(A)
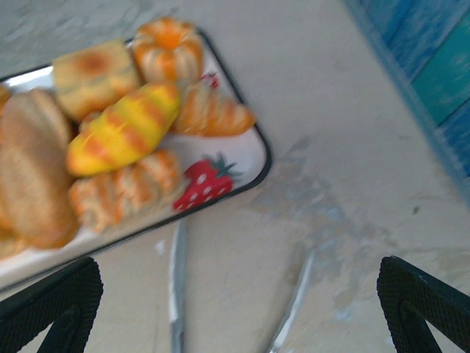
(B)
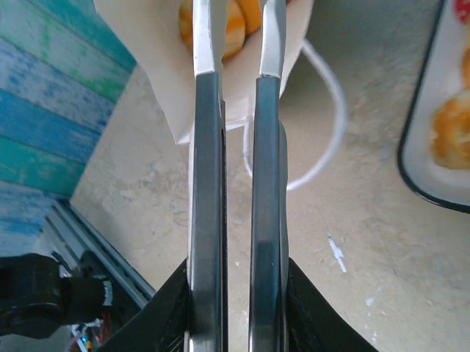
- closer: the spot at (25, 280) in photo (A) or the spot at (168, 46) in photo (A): The spot at (25, 280) in photo (A).
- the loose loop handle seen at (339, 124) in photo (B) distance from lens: 304 mm.
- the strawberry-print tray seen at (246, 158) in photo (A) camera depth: 337 mm.
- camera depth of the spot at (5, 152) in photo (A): 284 mm.
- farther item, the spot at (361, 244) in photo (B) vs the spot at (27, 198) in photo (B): The spot at (27, 198) in photo (B).
